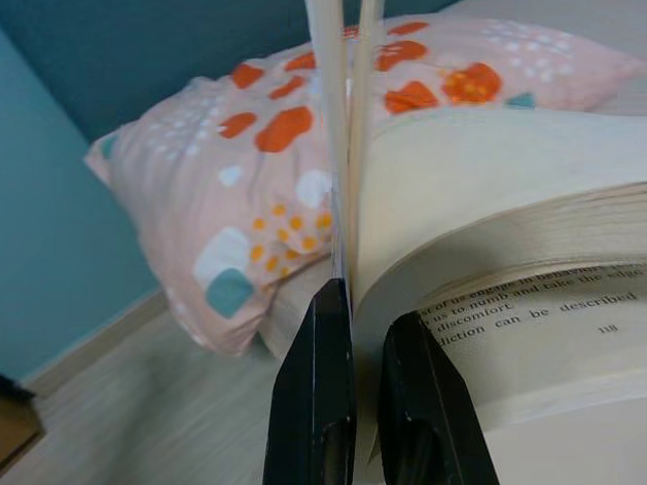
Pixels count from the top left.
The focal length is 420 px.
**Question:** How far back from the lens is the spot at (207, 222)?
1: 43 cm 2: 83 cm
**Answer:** 1

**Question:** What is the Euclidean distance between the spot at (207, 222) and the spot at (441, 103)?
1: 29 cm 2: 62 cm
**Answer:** 1

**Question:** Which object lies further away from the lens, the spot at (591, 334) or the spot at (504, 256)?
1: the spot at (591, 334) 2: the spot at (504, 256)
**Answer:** 1

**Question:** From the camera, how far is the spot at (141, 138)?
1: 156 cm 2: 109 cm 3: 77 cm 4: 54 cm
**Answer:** 4

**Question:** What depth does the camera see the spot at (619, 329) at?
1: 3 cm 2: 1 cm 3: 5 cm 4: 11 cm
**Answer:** 4

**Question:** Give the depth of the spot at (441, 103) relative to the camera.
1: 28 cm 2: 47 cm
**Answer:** 2

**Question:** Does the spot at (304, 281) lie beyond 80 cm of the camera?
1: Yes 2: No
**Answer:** 2

